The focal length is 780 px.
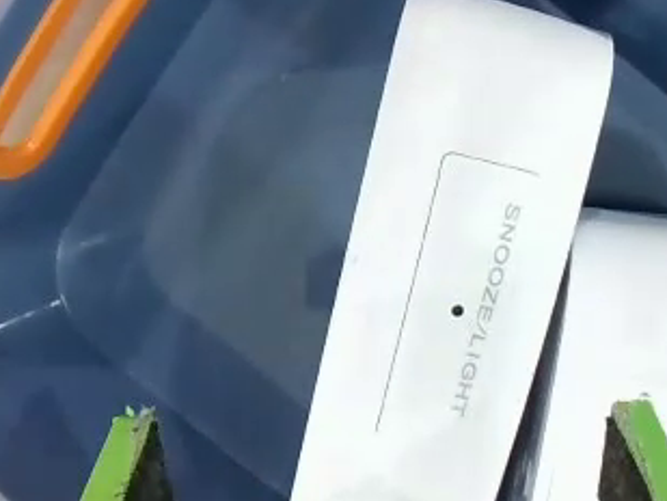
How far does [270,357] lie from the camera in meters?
0.255

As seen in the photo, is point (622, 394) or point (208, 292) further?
point (208, 292)

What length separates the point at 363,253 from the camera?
167 millimetres

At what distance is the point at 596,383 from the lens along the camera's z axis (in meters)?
0.162

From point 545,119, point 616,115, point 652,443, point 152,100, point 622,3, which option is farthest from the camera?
point 152,100

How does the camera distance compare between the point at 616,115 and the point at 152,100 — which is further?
the point at 152,100

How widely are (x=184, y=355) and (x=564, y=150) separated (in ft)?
0.502

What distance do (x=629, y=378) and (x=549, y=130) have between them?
2.23 inches

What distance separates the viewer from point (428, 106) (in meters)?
0.159

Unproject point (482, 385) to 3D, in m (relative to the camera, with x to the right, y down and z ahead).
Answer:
(0.032, 0.030, 0.168)

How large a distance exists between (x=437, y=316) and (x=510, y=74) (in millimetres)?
53

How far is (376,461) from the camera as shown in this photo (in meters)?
0.174

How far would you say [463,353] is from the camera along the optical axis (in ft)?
0.547

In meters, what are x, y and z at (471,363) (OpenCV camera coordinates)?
(0.030, 0.025, 0.167)

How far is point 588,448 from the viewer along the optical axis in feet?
0.538

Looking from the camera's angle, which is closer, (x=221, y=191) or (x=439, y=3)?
(x=439, y=3)

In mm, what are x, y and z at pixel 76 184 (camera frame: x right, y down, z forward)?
(-84, -21, 245)

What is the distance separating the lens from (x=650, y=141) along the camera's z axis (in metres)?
0.223

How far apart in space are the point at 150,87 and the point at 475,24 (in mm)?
123

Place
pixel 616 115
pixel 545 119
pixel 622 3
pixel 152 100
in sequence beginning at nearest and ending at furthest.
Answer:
pixel 545 119, pixel 622 3, pixel 616 115, pixel 152 100

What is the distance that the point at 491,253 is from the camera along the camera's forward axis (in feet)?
0.531

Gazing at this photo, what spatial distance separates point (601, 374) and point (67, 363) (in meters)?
0.168

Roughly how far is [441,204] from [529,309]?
3.0cm
